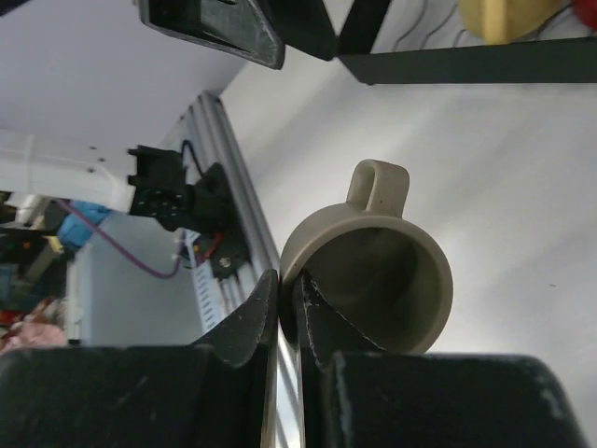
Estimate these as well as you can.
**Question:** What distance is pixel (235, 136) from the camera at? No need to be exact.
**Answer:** 24 in

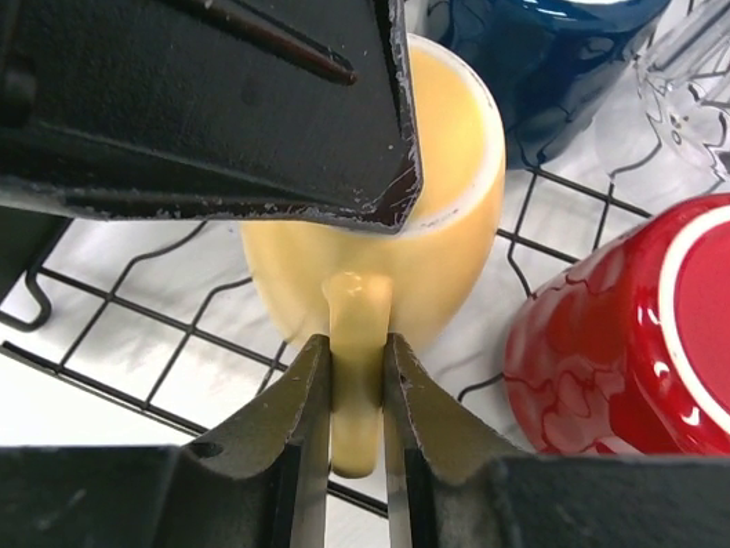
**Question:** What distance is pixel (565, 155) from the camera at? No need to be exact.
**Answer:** 10 in

